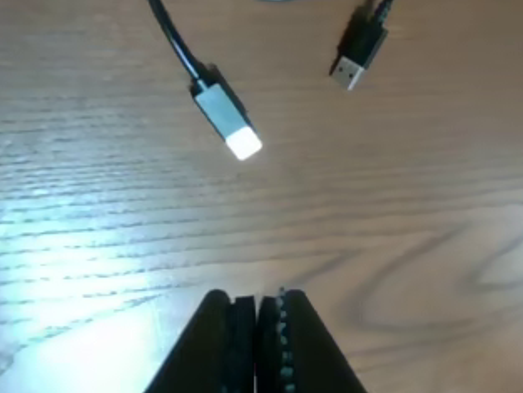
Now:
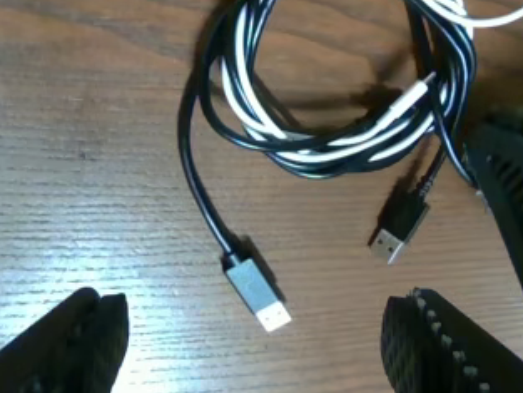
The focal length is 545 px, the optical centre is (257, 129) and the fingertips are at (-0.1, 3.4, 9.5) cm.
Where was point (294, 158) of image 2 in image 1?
out of view
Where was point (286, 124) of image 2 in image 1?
out of view
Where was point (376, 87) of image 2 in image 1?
out of view
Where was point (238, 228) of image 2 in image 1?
[203, 57]
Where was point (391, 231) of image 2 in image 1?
[351, 57]
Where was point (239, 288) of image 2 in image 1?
[209, 114]
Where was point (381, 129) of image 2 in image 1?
out of view
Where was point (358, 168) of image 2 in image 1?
out of view
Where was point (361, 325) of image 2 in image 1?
[328, 155]
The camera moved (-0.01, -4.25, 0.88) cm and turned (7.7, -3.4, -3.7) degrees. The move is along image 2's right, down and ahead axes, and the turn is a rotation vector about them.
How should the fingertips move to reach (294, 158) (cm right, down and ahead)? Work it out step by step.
In image 1: out of view, so can't triangulate
Depth ≈ 21.7 cm
Right of the camera = (x - centre x) · depth / focal length = (294 - 257) · 21.7 / 545 = 1.5 cm
Down from the camera = (y - centre y) · depth / focal length = (158 - 129) · 21.7 / 545 = 1.2 cm
From the fingertips = (right, down, depth) - fingertips = (1.5, 1.2, 21.7) - (-0.1, 3.4, 9.5) = (1.6, -2.2, 12.2) cm
If I closed now, would that point be between the fingertips? no
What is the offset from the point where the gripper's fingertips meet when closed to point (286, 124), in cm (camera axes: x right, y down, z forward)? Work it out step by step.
In image 1: out of view, so can't triangulate
Depth ≈ 21.4 cm
Right of the camera = (x - centre x) · depth / focal length = (286 - 257) · 21.4 / 545 = 1.1 cm
Down from the camera = (y - centre y) · depth / focal length = (124 - 129) · 21.4 / 545 = -0.2 cm
From the fingertips = (right, down, depth) - fingertips = (1.1, -0.2, 21.4) - (-0.1, 3.4, 9.5) = (1.2, -3.6, 11.9) cm
If I closed now, would that point be between the fingertips? no
